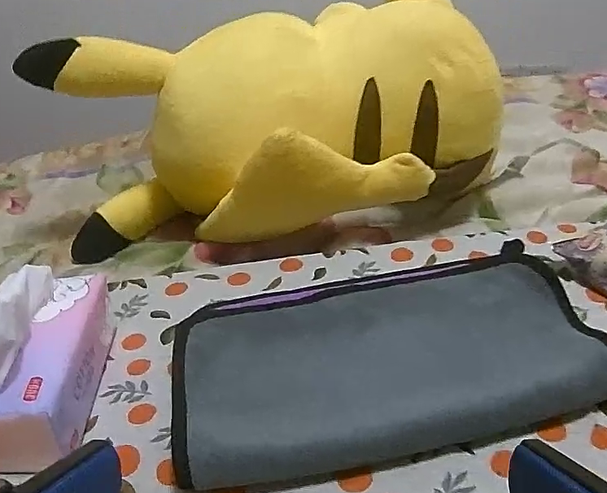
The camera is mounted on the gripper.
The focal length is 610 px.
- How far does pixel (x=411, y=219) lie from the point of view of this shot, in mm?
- ~645 mm
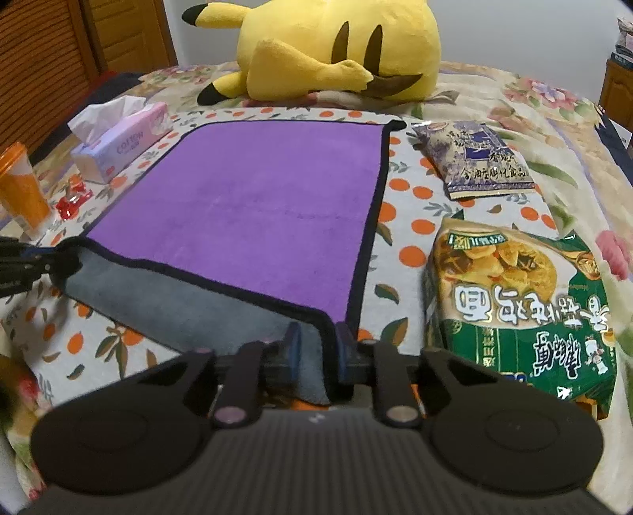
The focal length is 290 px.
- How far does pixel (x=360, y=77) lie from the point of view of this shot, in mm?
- ~383 mm
